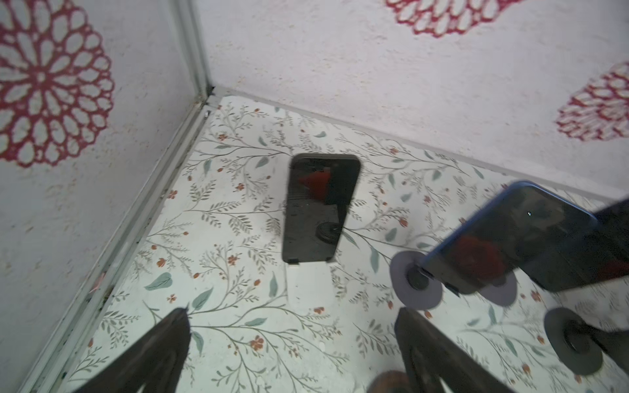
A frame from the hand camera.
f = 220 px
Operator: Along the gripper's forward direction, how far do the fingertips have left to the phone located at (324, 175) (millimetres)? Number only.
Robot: 134
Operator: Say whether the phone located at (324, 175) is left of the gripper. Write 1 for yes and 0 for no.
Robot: 0
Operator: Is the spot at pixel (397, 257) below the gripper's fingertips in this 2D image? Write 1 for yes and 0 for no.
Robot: 0
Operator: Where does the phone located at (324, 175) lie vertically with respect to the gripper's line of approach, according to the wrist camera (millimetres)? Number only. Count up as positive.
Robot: 8
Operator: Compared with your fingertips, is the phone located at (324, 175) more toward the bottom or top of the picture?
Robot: top
